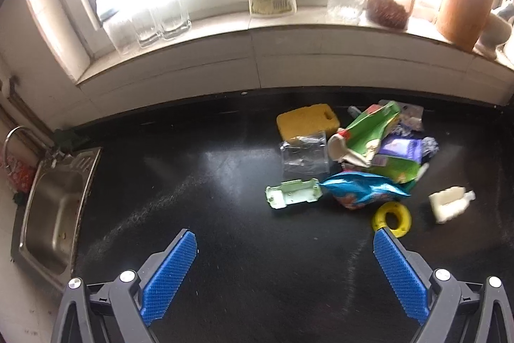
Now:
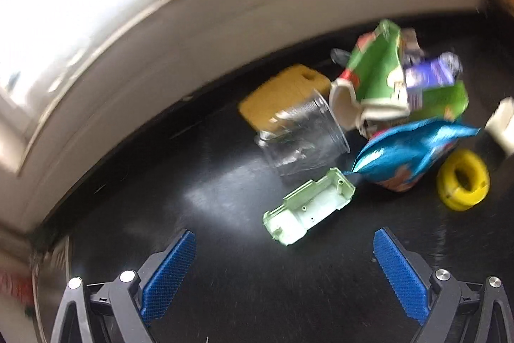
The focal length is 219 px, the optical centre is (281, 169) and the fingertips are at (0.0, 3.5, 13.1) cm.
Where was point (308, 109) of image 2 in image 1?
[314, 140]
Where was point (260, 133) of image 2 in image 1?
[283, 142]
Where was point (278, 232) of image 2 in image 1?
[270, 199]
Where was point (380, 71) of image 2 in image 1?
[368, 134]
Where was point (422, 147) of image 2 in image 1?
[368, 189]
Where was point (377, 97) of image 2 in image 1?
[356, 150]
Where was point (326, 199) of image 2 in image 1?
[304, 194]
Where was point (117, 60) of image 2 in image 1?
[205, 48]
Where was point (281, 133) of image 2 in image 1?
[294, 147]
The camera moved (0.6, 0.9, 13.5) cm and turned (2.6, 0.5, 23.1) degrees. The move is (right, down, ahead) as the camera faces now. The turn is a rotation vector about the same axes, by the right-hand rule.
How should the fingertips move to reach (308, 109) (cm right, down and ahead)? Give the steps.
Match in image 1: (314, 140)
Lens distortion: small
Corrected for the turn = (314, 140) rotated by (-2.6, -0.5, -23.1) degrees = (300, 140)
Parallax in y = 140 - 109 = 31 px
Pixels from centre = 140 - 169 = -29 px
Depth = (focal length * move down - pixels from centre * move ahead) / parallax = (219 * 0.9 - (-29) * 13.5) / 31 = (197.1 - (-391.5)) / 31 = 588.6 / 31 = 19.0 cm
Right of the camera: about 2.4 cm
Down from the camera: about -5.4 cm
From the fingertips = (right, down, depth) - fingertips = (2.4, -5.4, 19.0) - (0.0, 3.5, 13.1) = (2.4, -8.9, 5.9) cm
Between the fingers? no
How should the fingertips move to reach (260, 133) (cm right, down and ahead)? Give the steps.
Match in image 1: (283, 142)
Lens distortion: small
Corrected for the turn = (283, 142) rotated by (-2.6, -0.5, -23.1) degrees = (272, 154)
Parallax in y = 154 - 133 = 21 px
Pixels from centre = 154 - 169 = -15 px
Depth = (focal length * move down - pixels from centre * move ahead) / parallax = (219 * 0.9 - (-15) * 13.5) / 21 = (197.1 - (-202.5)) / 21 = 399.6 / 21 = 19.0 cm
Right of the camera = (x - centre x) * depth / focal length = (260 - 281) * 19.0 / 219 = -1.8 cm
Down from the camera = (y - centre y) * depth / focal length = (133 - 169) * 19.0 / 219 = -3.1 cm
From the fingertips = (right, down, depth) - fingertips = (-1.8, -3.1, 19.0) - (0.0, 3.5, 13.1) = (-1.8, -6.6, 5.9) cm
Between the fingers? no
